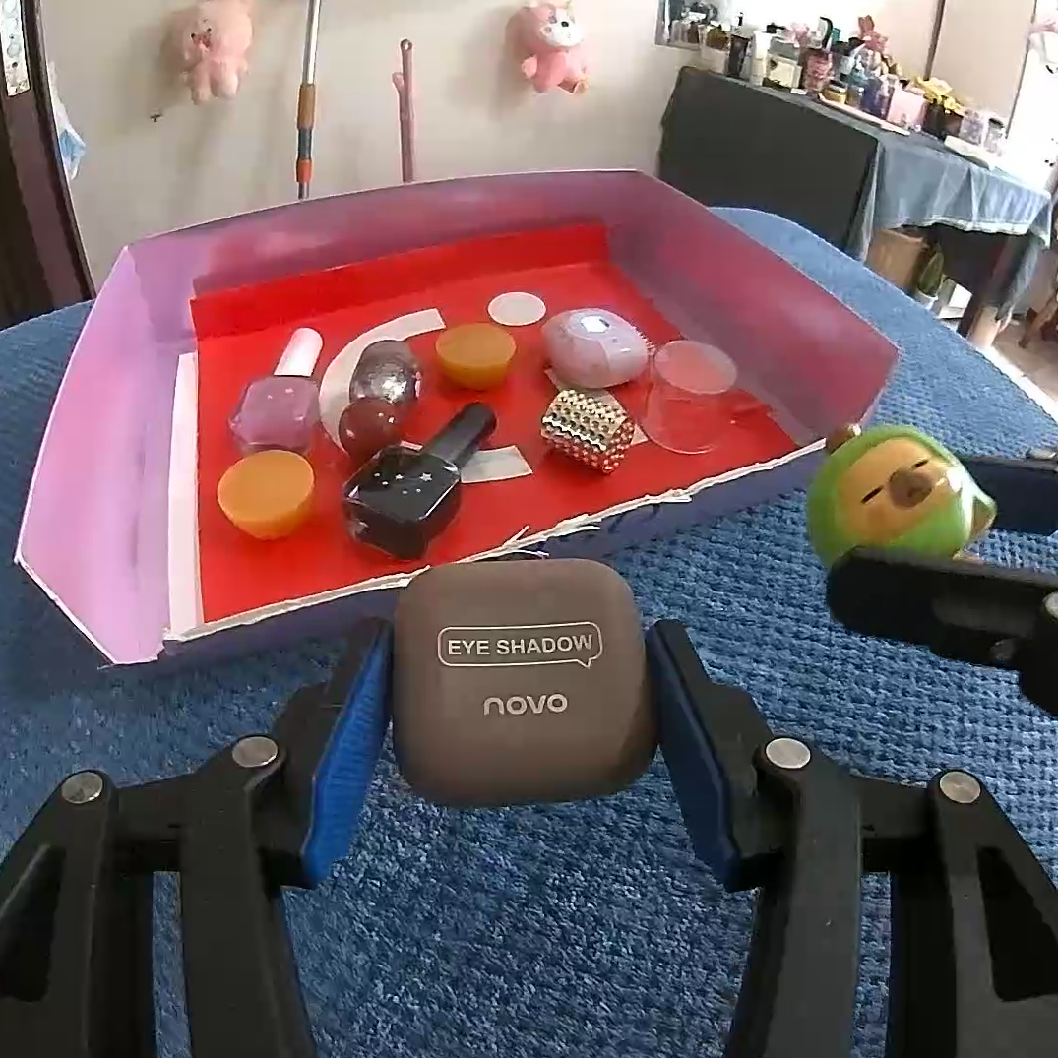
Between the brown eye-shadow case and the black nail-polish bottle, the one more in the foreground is the brown eye-shadow case.
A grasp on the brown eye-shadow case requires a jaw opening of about 4.6 centimeters.
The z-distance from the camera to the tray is 19.2 centimeters.
